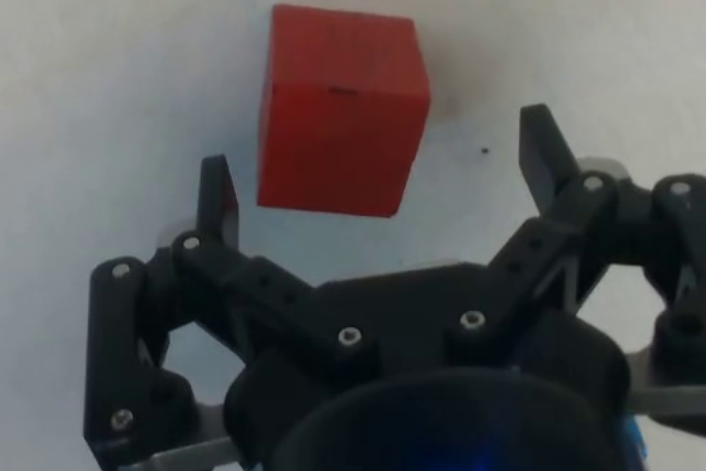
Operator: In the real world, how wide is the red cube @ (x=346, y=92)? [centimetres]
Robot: 4.9 centimetres
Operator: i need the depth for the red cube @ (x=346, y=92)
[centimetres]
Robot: 24.3 centimetres
